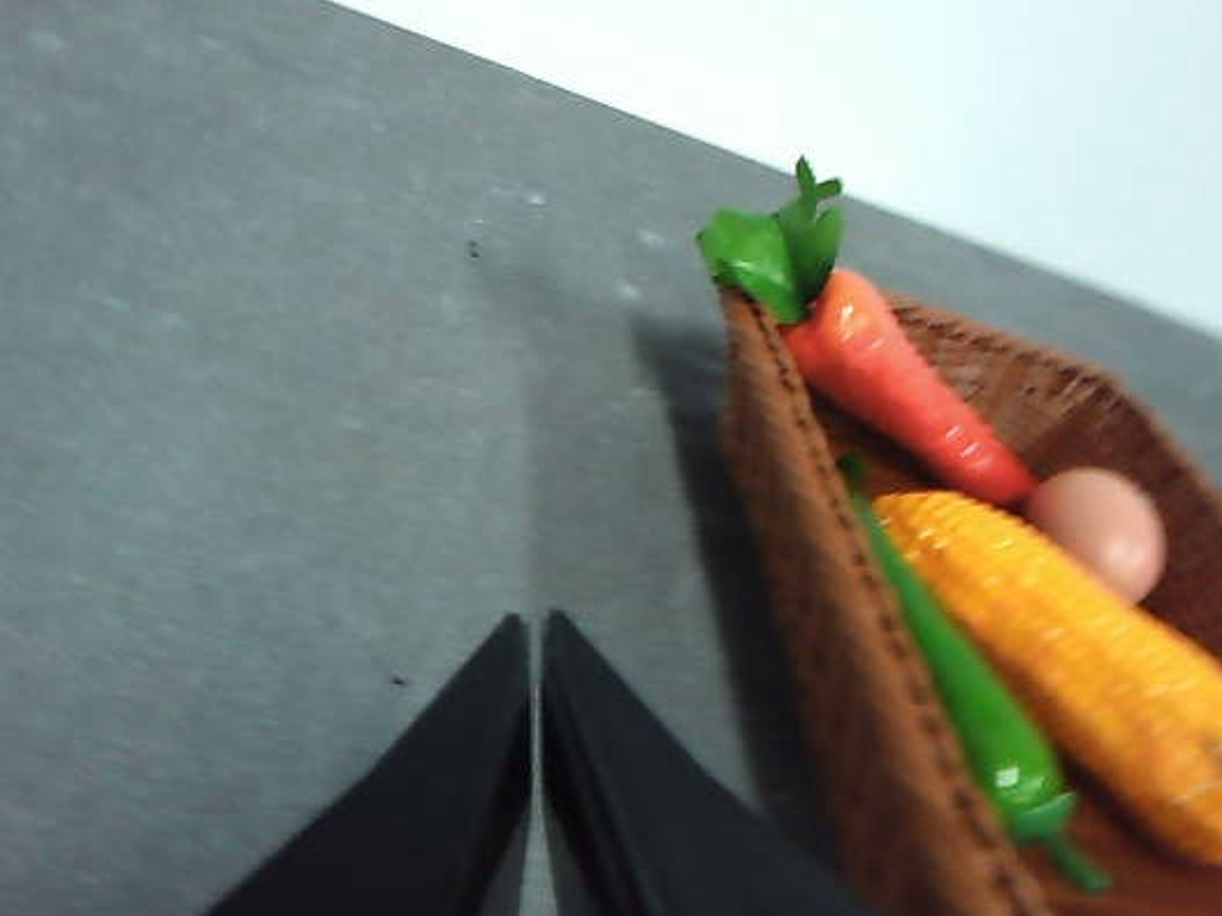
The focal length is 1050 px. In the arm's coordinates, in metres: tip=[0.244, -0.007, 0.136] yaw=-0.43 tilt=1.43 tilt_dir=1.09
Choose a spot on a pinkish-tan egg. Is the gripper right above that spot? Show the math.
Pinkish-tan egg: pixel (1100, 529)
Where the gripper would land: below the image
Error right in the image: about 0.232 m
Error up in the image: about 0.207 m
Image right, in the arm's axes = (cos(yaw), sin(yaw)) = (cos(-0.43), sin(-0.43)) = (0.909, -0.417)
Image up, in the arm's axes = (-sin(yaw), cos(yaw)) = (0.417, 0.909)
Move = error right * image right + error up * image up = 0.232 * (0.909, -0.417) + 0.207 * (0.417, 0.909) = (0.297, 0.091) m
Goal = tip + move = (0.244, -0.007) + (0.297, 0.091) = (0.541, 0.084) m
Length of the move = sqrt(0.297^2 + 0.091^2) = 0.311 m
Lined up (within 0.02 m)? 0.311 >= 0.02, so no
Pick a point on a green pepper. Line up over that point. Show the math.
Green pepper: pixel (972, 701)
Where the gripper would land: below the image
Error right in the image: about 0.147 m
Error up in the image: about 0.109 m
Image right, in the arm's axes = (cos(yaw), sin(yaw)) = (cos(-0.43), sin(-0.43)) = (0.909, -0.417)
Image up, in the arm's axes = (-sin(yaw), cos(yaw)) = (0.417, 0.909)
Move = error right * image right + error up * image up = 0.147 * (0.909, -0.417) + 0.109 * (0.417, 0.909) = (0.179, 0.038) m
Goal = tip + move = (0.244, -0.007) + (0.179, 0.038) = (0.423, 0.031) m
Length of the move = sqrt(0.179^2 + 0.038^2) = 0.183 m
Lined up before the move (within 0.02 m)? 0.183 >= 0.02, so no
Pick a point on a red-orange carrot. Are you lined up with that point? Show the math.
Red-orange carrot: pixel (903, 390)
Where the gripper would land: below the image
Error right in the image: about 0.163 m
Error up in the image: about 0.250 m
Image right, in the arm's axes = (cos(yaw), sin(yaw)) = (cos(-0.43), sin(-0.43)) = (0.909, -0.417)
Image up, in the arm's axes = (-sin(yaw), cos(yaw)) = (0.417, 0.909)
Move = error right * image right + error up * image up = 0.163 * (0.909, -0.417) + 0.250 * (0.417, 0.909) = (0.252, 0.159) m
Goal = tip + move = (0.244, -0.007) + (0.252, 0.159) = (0.496, 0.152) m
Length of the move = sqrt(0.252^2 + 0.159^2) = 0.298 m
Lined up (within 0.02 m)? 0.298 >= 0.02, so no
